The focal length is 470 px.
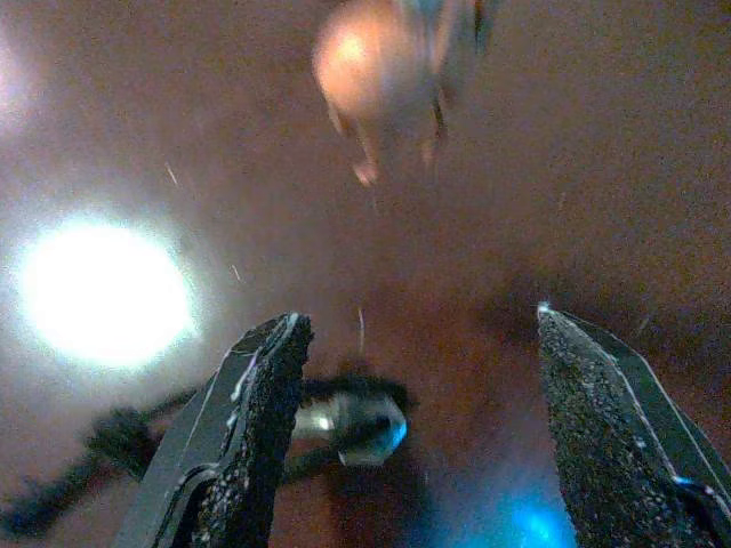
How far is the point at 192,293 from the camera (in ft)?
0.486

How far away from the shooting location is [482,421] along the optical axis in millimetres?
130

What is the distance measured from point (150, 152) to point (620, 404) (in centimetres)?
16.5

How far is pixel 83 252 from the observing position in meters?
0.155

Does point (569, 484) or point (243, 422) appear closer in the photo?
point (243, 422)

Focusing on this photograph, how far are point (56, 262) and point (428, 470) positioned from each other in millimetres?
135

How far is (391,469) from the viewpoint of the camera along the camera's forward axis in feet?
0.416

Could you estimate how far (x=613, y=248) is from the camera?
14.8 centimetres

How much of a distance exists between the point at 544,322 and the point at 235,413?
0.073m

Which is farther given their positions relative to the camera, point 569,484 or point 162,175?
point 162,175

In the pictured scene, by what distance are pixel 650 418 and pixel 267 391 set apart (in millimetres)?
63

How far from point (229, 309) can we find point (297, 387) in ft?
0.157

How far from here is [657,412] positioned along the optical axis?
0.073m

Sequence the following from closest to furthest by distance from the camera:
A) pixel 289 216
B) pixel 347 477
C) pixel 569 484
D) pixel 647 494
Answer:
pixel 647 494 < pixel 569 484 < pixel 347 477 < pixel 289 216

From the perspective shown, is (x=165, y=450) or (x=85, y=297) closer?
(x=165, y=450)

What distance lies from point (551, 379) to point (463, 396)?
31mm

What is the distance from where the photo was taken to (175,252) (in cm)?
15.4

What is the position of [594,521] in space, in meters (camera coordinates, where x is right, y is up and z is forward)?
(0.040, -0.044, 0.082)

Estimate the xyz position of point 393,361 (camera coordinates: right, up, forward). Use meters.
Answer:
(0.007, -0.027, 0.138)

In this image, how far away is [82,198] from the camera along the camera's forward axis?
16.3cm

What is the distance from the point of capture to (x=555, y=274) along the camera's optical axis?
146mm

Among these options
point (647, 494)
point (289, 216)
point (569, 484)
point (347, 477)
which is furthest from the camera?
point (289, 216)

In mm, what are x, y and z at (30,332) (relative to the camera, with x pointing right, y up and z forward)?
(-105, -19, 145)
